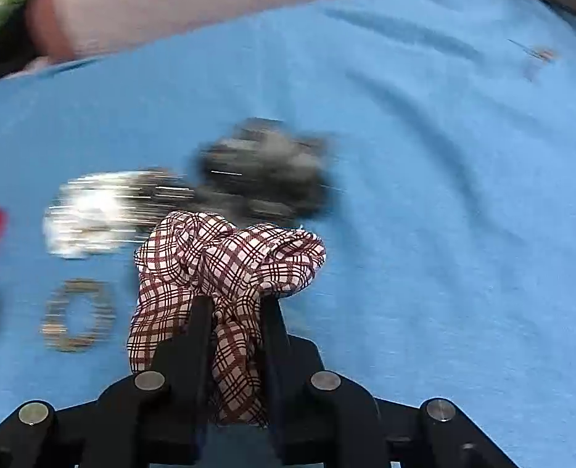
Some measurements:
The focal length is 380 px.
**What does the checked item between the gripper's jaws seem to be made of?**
It seems to be made of woven fabric.

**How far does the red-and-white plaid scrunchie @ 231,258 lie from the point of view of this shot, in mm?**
118 mm.

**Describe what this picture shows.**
A black gripper is at a bunched, checked piece of fabric above a blue surface with a few blurry items on it.

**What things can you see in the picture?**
A checked piece of fabric, black gripper jaws, a dark bunched item, a pale item, and a small ring on a blue cloth.

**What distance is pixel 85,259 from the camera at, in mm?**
271 mm.

